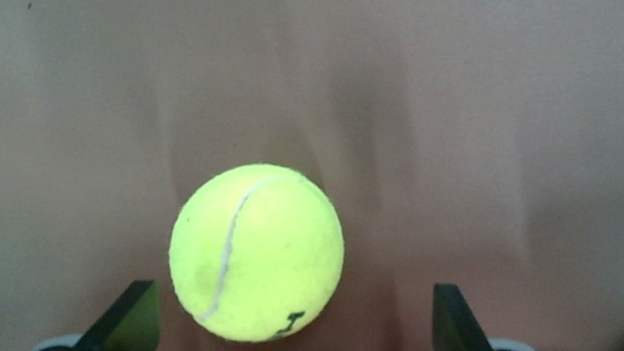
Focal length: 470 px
the tennis ball_width	2.4 inches
camera range to the tennis ball	6.1 inches
